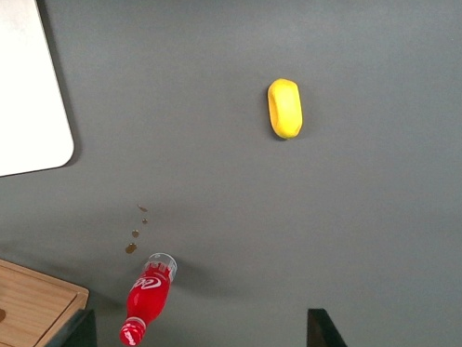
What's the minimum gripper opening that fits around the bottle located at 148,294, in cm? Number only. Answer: 5.2
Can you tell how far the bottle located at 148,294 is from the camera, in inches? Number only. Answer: 19.3
